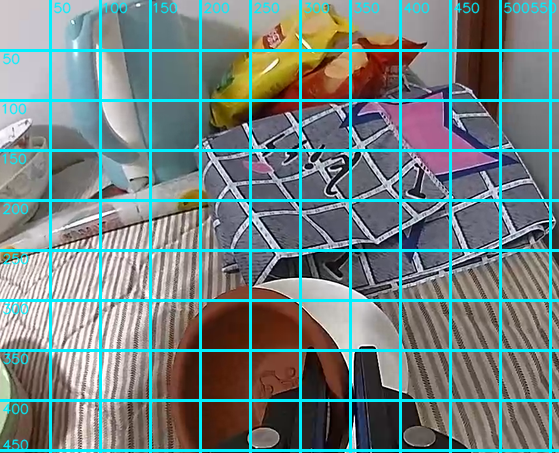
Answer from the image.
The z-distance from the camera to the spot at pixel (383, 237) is 28.2 centimeters.
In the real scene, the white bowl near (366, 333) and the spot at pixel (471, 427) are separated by 9.1 centimeters, point to point.
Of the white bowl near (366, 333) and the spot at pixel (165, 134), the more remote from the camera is the spot at pixel (165, 134).
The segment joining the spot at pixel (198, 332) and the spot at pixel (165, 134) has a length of 30.7 centimeters.
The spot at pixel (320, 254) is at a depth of 29.6 centimeters.
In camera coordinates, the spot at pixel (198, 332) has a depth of 12.5 centimeters.
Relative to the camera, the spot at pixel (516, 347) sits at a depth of 23.0 centimeters.
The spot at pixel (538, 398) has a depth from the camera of 20.0 centimeters.
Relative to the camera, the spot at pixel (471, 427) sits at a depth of 19.9 centimeters.
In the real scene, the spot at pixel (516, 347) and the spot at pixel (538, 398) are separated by 4.1 centimeters, point to point.
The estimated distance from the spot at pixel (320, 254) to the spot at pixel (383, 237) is 4.8 centimeters.
